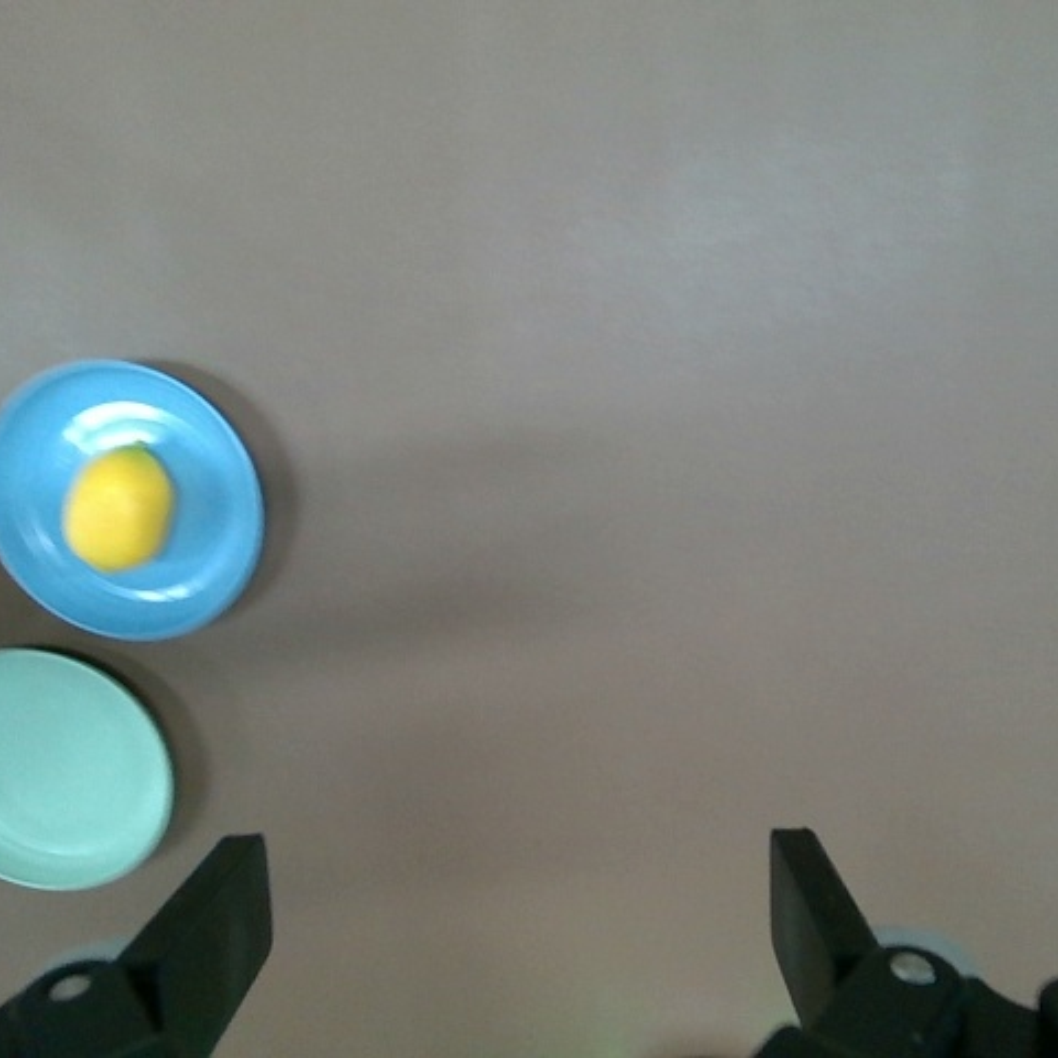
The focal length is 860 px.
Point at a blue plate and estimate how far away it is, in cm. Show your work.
Location: (84, 408)
Endpoints: (15, 394), (225, 604)
Apparent size = √((225 - 15)² + (604 - 394)²) = 297 px
Physical size ≈ 20.3 cm
Distance = focal length · physical size / apparent size = 860 · 20.3 / 297 = 58.8 cm
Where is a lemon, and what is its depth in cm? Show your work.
Location: (120, 501)
Endpoints: (119, 448), (119, 569)
Apparent size = 569 - 448 = 121 px
Physical size ≈ 8.0 cm
Distance = focal length · physical size / apparent size = 860 · 8.0 / 121 = 56.9 cm
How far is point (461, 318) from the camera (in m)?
0.584
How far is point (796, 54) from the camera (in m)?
0.542
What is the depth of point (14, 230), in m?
0.585
